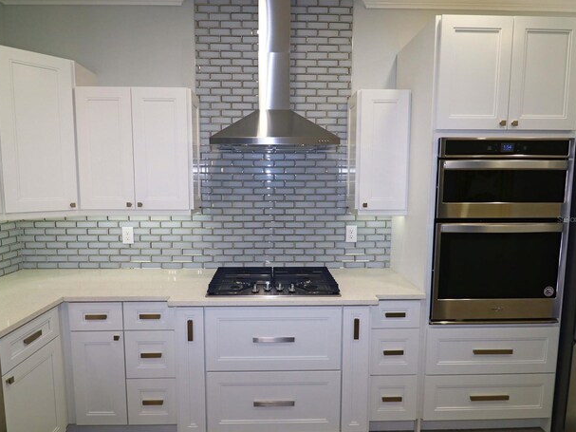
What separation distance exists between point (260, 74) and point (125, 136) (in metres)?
0.99

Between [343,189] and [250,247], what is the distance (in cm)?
85

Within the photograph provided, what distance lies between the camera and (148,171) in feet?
8.14

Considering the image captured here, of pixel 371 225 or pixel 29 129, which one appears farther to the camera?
pixel 371 225

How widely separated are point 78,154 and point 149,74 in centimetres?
79

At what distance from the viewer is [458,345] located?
2.31 metres

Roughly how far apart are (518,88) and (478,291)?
4.00ft

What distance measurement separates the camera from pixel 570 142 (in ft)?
7.07

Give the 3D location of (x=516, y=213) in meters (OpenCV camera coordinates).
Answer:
(1.35, -0.02, 2.17)

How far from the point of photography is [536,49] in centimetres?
212

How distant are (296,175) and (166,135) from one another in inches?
38.4

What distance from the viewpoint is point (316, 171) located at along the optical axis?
284 centimetres

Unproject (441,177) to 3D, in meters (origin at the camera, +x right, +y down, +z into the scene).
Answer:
(0.90, -0.23, 2.17)

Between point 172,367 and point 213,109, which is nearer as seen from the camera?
point 172,367

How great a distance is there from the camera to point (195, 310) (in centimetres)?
220

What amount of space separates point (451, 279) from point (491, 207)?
0.49 meters

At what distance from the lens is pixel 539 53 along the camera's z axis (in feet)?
6.96

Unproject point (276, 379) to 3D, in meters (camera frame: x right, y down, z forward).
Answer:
(-0.07, 0.99, 2.24)

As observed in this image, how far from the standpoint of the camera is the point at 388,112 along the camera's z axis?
248cm

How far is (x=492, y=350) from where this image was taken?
2.30 m
